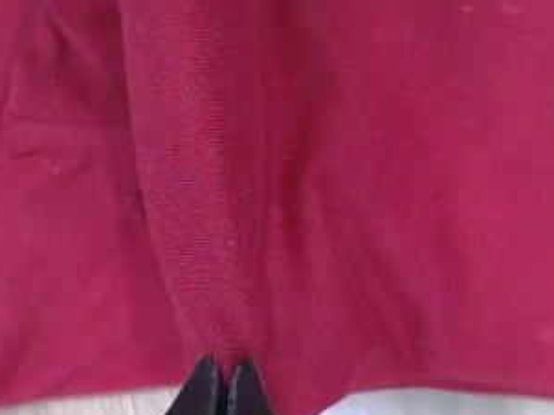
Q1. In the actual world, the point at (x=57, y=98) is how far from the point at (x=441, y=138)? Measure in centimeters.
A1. They're about 11.5 centimeters apart.

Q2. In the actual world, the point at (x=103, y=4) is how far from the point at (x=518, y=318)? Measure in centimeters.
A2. They're about 15.4 centimeters apart.

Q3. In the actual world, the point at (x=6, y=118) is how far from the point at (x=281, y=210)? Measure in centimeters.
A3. They're about 8.9 centimeters apart.

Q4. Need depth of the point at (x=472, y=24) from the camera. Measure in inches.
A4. 8.5 inches or so.

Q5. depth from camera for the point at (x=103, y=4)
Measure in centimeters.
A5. That's 21.2 centimeters.

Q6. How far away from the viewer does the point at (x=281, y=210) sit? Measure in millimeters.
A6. It's roughly 205 millimeters from the lens.

